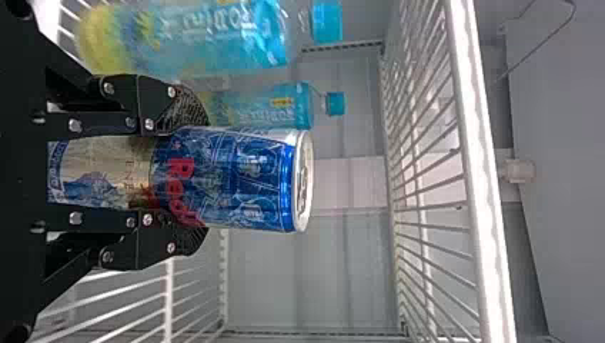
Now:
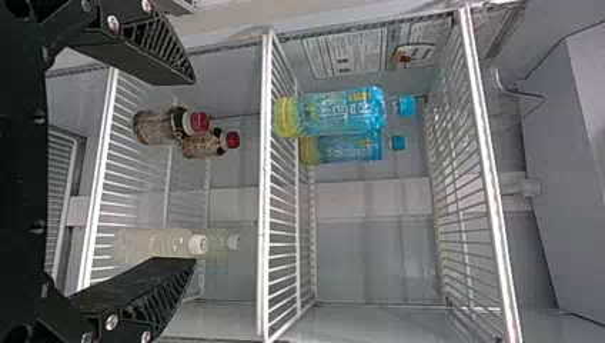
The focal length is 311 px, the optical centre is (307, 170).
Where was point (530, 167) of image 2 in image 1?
[517, 143]
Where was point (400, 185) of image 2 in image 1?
[344, 166]
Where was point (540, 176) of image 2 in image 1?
[532, 155]
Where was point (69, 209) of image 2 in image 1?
out of view
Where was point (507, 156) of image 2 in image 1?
hidden
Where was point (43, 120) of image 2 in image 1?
on the gripper
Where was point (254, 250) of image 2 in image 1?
hidden
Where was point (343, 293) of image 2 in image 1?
[264, 318]
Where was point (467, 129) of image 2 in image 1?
[435, 67]
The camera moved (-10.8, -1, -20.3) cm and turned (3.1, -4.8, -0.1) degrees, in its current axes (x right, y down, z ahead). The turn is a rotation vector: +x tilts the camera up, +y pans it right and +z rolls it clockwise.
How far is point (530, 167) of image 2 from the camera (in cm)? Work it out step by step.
Same point in image 1: (517, 143)
Lens distortion: small
With the camera's turn undone = (517, 143) rotated by (-3.1, 4.8, 0.1) degrees = (557, 159)
Disparity in x = 557 - 530 = 27 px
Pixels from centre = 557 - 307 = 250 px
Depth = (focal length × move right - pixels from centre × move ahead) / disparity = (311 × (-10.8) - 250 × (-20.3)) / 27 = (-3358.8 - (-5075)) / 27 = 1716.2 / 27 = 63.6 cm
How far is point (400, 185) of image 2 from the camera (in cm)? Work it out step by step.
Same point in image 1: (344, 166)
Lens distortion: small
With the camera's turn undone = (344, 166) rotated by (-3.1, 4.8, 0.1) degrees = (371, 183)
Disparity in x = 371 - 400 = -29 px
Pixels from centre = 371 - 307 = 64 px
Depth = (focal length × move right - pixels from centre × move ahead) / disparity = (311 × (-10.8) - 64 × (-20.3)) / (-29) = (-3358.8 - (-1299.2)) / (-29) = -2059.6 / (-29) = 71.0 cm
